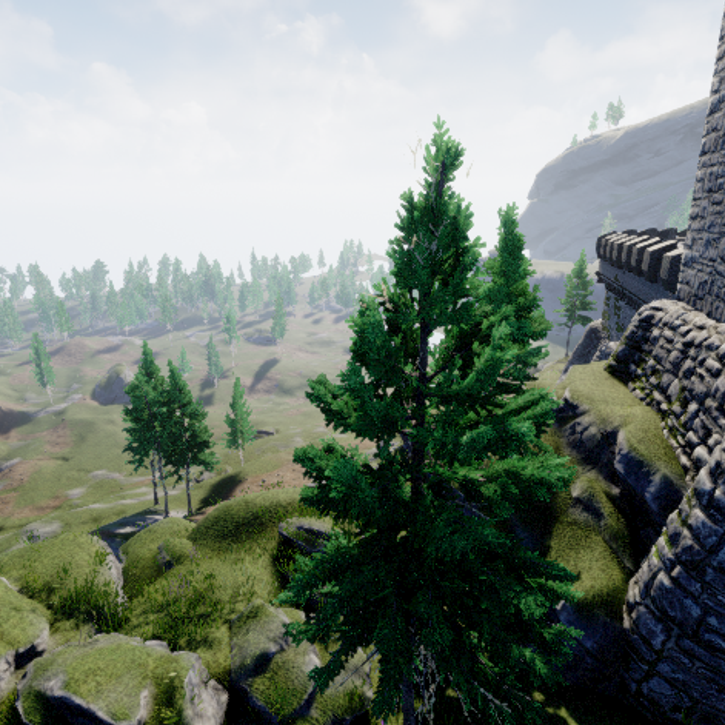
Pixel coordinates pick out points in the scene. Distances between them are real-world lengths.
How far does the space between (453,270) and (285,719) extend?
34.8ft

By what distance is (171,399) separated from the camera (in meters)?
39.4

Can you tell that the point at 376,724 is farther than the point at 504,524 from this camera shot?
No

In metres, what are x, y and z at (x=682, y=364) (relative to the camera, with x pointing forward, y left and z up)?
(15.76, -9.75, -0.03)

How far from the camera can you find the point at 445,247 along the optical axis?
801 cm

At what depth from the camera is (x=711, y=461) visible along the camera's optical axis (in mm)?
11890

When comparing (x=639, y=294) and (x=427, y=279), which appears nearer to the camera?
(x=427, y=279)

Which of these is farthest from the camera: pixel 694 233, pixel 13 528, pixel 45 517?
pixel 13 528

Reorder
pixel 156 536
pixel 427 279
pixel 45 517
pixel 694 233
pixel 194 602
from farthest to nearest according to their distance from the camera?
pixel 45 517 > pixel 156 536 > pixel 694 233 > pixel 194 602 > pixel 427 279

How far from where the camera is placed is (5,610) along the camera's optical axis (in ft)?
41.6

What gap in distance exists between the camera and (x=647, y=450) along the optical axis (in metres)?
14.4

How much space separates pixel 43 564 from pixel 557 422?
61.0 ft

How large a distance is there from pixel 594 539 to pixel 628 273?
26.4 m

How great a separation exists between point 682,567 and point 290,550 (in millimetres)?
10958

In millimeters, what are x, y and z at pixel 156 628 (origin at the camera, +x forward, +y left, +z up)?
(13145, 5647, -7240)

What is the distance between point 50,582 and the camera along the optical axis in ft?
48.8

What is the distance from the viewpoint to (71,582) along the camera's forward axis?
49.5 feet

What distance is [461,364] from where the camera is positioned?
8.02m

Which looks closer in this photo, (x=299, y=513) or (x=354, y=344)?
(x=354, y=344)

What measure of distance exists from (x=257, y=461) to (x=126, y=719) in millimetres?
46381

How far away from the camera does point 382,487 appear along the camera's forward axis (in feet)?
27.4

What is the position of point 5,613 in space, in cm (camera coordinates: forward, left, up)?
(1257, 951, -666)

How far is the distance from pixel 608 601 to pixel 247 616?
9.49 m
